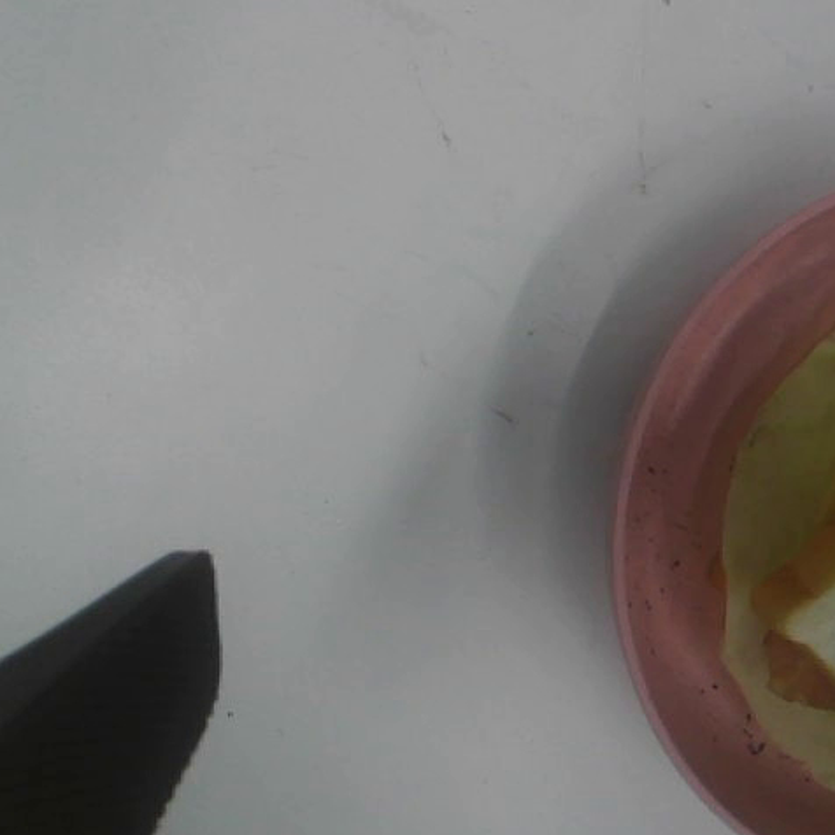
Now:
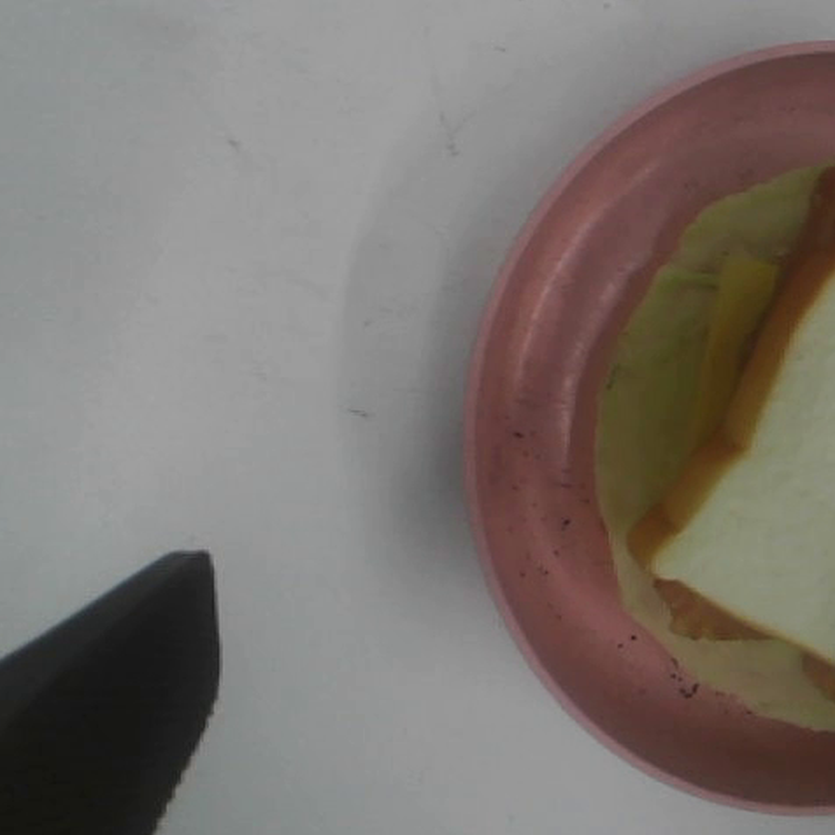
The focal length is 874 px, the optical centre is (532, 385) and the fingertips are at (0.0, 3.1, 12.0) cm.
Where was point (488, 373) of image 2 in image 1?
[653, 410]
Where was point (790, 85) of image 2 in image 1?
out of view
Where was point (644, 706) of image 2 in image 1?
[717, 753]
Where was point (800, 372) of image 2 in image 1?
out of view
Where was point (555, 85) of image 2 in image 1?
[749, 149]
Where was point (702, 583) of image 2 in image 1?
[828, 651]
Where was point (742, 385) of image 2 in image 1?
out of view
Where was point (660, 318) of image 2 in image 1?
[812, 390]
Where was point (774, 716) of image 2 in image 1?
[833, 788]
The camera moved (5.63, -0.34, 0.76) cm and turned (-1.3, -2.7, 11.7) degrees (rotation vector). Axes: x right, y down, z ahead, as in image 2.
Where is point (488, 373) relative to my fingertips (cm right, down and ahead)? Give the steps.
Same point in image 1: (653, 410)
Lens distortion: small
Corrected for the turn = (653, 410) rotated by (1.3, 2.7, -11.7) degrees = (696, 361)
Parallax in x = 696 − 488 = 208 px
Pixels from centre = 696 − 532 = 164 px
Depth = (focal length × move right − pixels from centre × move ahead) / parallax = (874 × 5.63 − 164 × 0.76) / 208 = (4920.62 − 124.64) / 208 = 4795.98 / 208 = 23.1 cm
Right of the camera = (x − centre x) × depth / focal length = (488 − 532) × 23.1 / 874 = -1.2 cm
Down from the camera = (y − centre y) × depth / focal length = (373 − 385) × 23.1 / 874 = -0.3 cm
Offset = (right, down, depth) − fingertips = (-1.2, -0.3, 23.1) − (0.0, 3.1, 12.0) = (-1.2, -3.4, 11.1) cm
Between the fingers? no
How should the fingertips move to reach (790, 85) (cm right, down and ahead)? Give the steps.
Same point in image 1: out of view, so can't triangulate
Estimated depth ≈ 24.4 cm
Right of the camera = (x − centre x) × depth / focal length = (790 − 532) × 24.4 / 874 = 7.2 cm
Down from the camera = (y − centre y) × depth / focal length = (85 − 385) × 24.4 / 874 = -8.4 cm
Offset = (right, down, depth) − fingertips = (7.2, -8.4, 24.4) − (0.0, 3.1, 12.0) = (7.2, -11.5, 12.4) cm
Between the fingers? no
